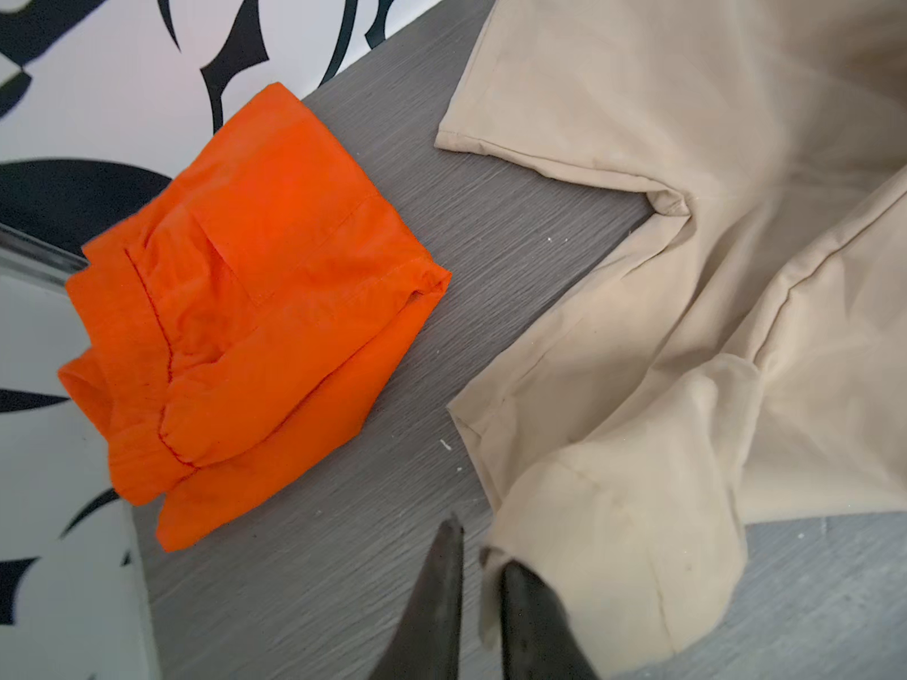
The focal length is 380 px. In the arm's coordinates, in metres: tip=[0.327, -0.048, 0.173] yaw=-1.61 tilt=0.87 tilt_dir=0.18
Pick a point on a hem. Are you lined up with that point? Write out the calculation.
Hem: pixel (508, 531)
Going straight down, the gripper lands at: (539, 508)
Offset right in the image ~ 0.011 m (measured in the arm's xy plane; from this camera angle, the point appears left of the landing spot)
Offset up in the image ~ 0.004 m
Image right, in the arm's axes = (cos(yaw), sin(yaw)) = (cos(-1.61), sin(-1.61)) = (-0.039, -0.999)
Image up, in the arm's axes = (-sin(yaw), cos(yaw)) = (0.999, -0.039)
Move = offset right * image right + offset up * image up = 0.011 * (-0.039, -0.999) + 0.004 * (0.999, -0.039) = (0.004, -0.011) m
Goal = tip + move = (0.327, -0.048) + (0.004, -0.011) = (0.331, -0.059) m
Distance to move = sqrt(0.004**2 + (-0.011)**2) = 0.012 m
Lined up (within 0.02 m)? 0.012 < 0.02, so yes
